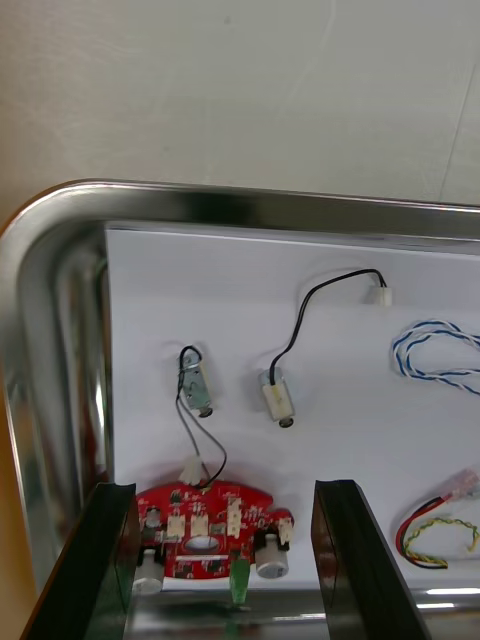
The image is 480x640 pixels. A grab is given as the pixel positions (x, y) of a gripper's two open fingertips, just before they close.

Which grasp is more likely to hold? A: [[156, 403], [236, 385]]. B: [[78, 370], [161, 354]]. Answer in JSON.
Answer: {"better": "A", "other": "misses"}

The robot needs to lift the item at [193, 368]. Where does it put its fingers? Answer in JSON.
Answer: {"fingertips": [[151, 384], [234, 375]]}

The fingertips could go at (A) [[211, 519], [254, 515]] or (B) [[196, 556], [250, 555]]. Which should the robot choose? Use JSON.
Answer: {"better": "A", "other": "misses"}

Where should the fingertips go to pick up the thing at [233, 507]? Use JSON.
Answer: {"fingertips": [[203, 513], [262, 513]]}

